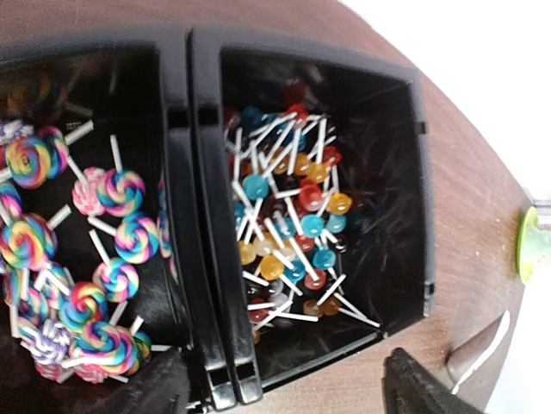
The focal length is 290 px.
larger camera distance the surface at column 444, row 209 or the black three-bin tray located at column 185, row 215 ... the surface at column 444, row 209
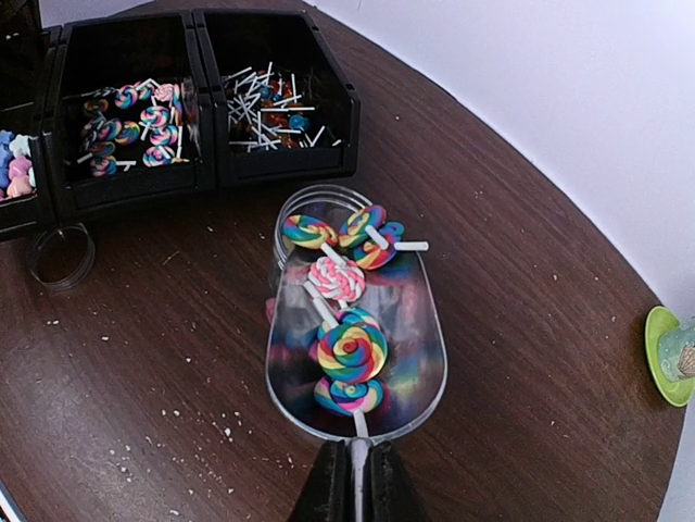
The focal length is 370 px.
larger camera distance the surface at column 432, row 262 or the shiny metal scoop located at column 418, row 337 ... the surface at column 432, row 262
